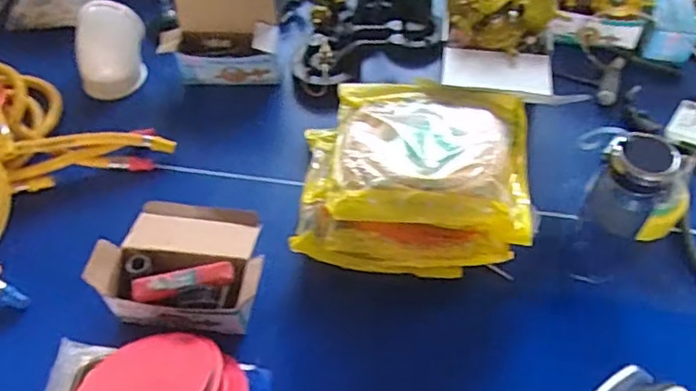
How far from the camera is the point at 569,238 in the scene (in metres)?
0.830

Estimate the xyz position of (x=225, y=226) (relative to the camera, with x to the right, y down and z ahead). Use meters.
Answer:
(-0.173, 0.043, 0.840)

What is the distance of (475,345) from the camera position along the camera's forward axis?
30.84 inches

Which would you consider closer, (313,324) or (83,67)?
(313,324)

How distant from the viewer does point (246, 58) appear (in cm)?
103.1

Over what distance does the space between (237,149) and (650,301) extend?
2.342 feet

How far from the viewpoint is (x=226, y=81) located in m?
1.063

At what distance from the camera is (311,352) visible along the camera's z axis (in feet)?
2.573

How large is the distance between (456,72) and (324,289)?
15.81 inches

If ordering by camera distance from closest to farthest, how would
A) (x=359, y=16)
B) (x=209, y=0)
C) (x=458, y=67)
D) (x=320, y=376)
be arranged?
(x=320, y=376), (x=458, y=67), (x=209, y=0), (x=359, y=16)

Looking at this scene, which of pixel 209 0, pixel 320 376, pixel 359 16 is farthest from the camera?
pixel 359 16

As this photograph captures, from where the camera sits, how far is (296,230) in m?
0.854

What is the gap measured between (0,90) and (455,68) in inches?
28.46

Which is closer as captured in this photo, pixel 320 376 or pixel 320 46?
pixel 320 376

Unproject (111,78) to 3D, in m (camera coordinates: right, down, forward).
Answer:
(-0.407, -0.201, 1.026)

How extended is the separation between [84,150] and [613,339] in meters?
0.814

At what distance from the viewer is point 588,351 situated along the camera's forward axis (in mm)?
792

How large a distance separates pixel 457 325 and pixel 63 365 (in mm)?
504

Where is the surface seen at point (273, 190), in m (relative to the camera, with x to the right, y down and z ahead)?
(-0.113, -0.008, 0.908)

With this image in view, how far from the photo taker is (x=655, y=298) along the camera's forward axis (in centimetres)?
80.6

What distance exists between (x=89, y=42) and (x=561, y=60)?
82.0 cm

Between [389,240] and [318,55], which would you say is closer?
[389,240]

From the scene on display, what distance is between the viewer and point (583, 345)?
0.794 m
